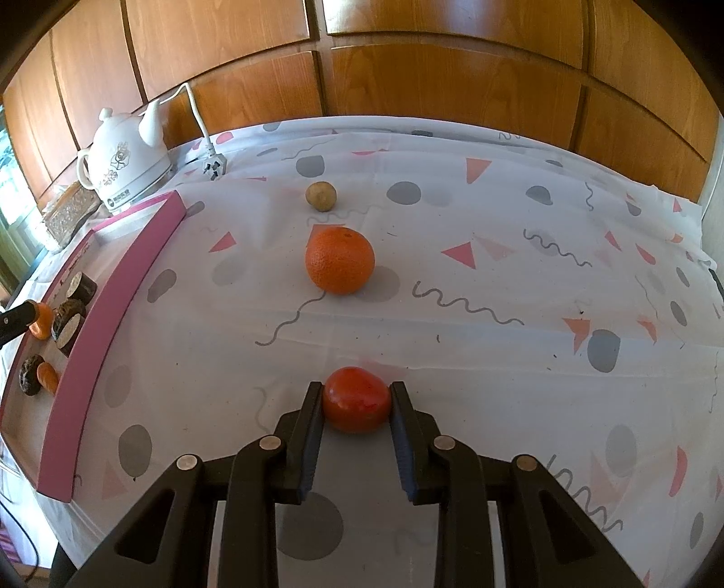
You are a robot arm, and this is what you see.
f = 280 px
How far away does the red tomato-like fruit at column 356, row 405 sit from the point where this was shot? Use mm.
About 101 mm from the camera.
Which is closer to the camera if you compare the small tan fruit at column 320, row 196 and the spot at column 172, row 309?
The spot at column 172, row 309, I think.
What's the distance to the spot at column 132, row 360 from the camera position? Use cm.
I'd say 13.8 cm.
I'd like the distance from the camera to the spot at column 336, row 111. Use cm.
I'd estimate 33.5 cm.
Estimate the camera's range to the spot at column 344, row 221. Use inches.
About 8.2 in from the camera.
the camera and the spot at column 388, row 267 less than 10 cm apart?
No
